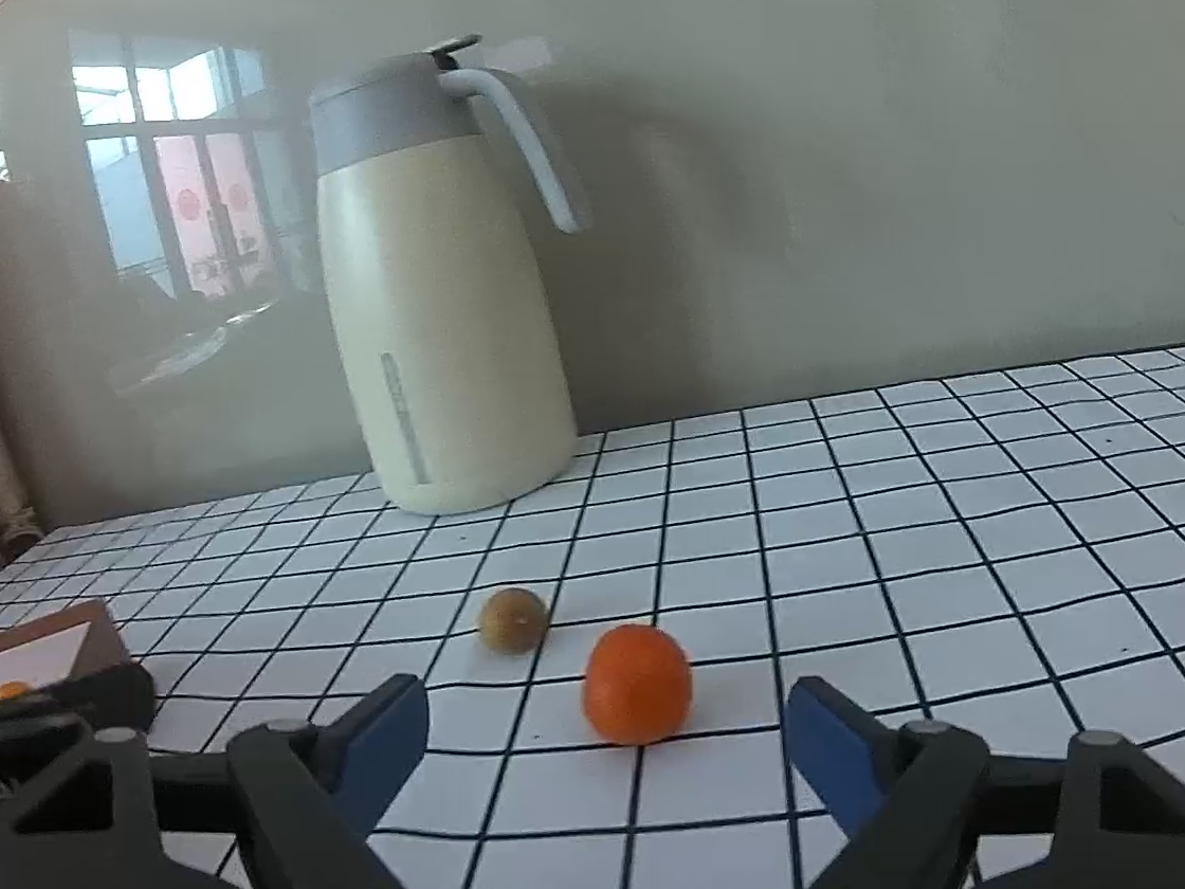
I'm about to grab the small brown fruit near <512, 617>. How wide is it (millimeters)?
27 millimeters

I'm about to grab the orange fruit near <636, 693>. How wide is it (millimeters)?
34 millimeters

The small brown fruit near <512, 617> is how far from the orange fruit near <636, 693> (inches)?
3.4 inches

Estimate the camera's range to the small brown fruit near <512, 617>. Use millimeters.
308 millimeters

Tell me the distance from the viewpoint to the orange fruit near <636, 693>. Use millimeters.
235 millimeters

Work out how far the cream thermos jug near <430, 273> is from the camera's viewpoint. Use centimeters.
41.2 centimeters

